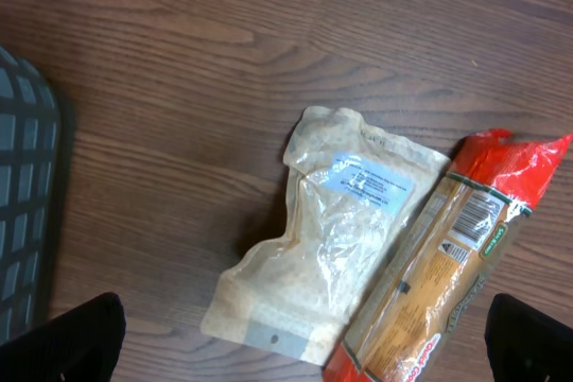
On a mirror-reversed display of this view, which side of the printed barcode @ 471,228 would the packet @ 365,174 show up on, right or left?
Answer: Right.
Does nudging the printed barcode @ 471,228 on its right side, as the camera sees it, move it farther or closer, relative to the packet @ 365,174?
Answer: Closer.
